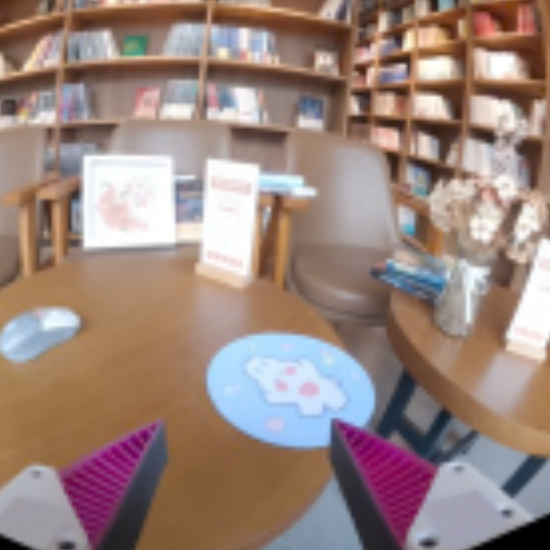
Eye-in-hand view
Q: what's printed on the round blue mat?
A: It has a white cartoon animal with pink spots on a light blue background.
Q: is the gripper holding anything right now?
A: No, the jaws are empty.
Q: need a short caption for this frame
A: Open gripper over a table in a book-lined room
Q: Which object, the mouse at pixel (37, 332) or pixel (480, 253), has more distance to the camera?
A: pixel (480, 253)
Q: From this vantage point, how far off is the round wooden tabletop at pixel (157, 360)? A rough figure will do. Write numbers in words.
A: four hundred six millimetres
